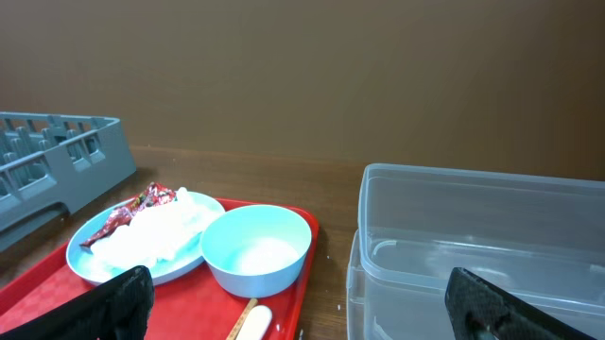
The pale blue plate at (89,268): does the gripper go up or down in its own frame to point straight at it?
For pointing at the pale blue plate at (89,268), the required vertical shift in the gripper frame is down.
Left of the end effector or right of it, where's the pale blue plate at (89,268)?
With the gripper as reference, the pale blue plate at (89,268) sits to the left.
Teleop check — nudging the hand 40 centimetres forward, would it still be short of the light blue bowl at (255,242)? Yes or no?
no
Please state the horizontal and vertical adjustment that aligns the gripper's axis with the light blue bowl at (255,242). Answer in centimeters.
The in-plane displacement from the gripper axis to the light blue bowl at (255,242) amounts to 5.7 centimetres to the left and 17.2 centimetres down.
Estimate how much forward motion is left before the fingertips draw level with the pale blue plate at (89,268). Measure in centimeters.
Only counting the approach direction, the pale blue plate at (89,268) is forward of the fingertip plane by 19.2 centimetres.
